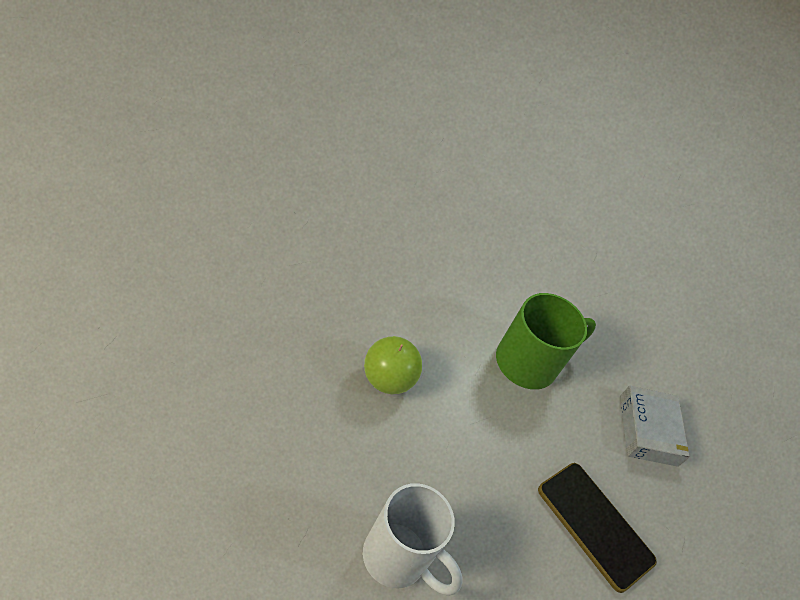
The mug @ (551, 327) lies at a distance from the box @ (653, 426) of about 17.7 cm.
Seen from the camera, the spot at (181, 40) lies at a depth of 123.4 cm.
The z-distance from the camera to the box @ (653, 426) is 93.9 cm.
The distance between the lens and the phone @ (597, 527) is 85.4 cm.
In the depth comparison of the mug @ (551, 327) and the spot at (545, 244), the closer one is the mug @ (551, 327).
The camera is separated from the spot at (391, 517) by 78.5 cm.
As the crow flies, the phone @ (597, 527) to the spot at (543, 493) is 7.1 cm.
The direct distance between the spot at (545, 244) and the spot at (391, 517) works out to 52.8 cm.
